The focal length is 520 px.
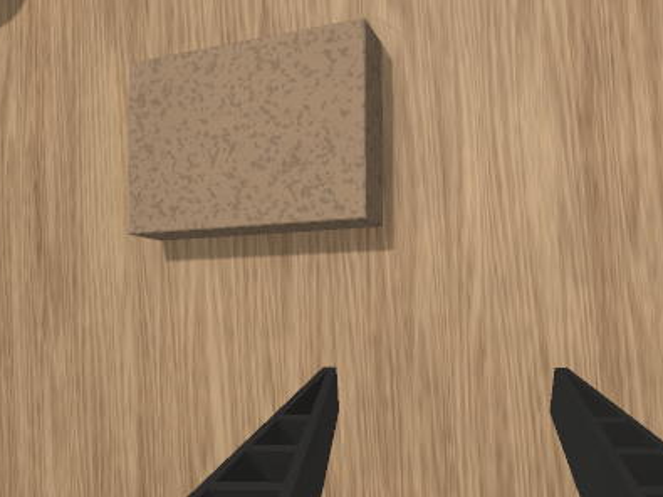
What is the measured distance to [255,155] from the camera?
30.7 centimetres

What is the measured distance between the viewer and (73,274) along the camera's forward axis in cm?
39.4

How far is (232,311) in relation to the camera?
33.5 centimetres

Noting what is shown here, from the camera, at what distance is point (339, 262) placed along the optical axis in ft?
1.009

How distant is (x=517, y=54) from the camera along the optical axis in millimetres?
279

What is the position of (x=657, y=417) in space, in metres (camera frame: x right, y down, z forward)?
(0.156, 0.081, 0.226)

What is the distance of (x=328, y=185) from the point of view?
11.23 inches

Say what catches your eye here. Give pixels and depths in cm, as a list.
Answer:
- box (259, 136): 30.7 cm

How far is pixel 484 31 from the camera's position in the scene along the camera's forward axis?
0.946 ft

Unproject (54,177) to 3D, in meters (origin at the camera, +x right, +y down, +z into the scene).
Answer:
(-0.193, -0.047, 0.411)

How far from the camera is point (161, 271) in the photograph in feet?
1.186

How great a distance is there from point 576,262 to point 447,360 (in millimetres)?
84
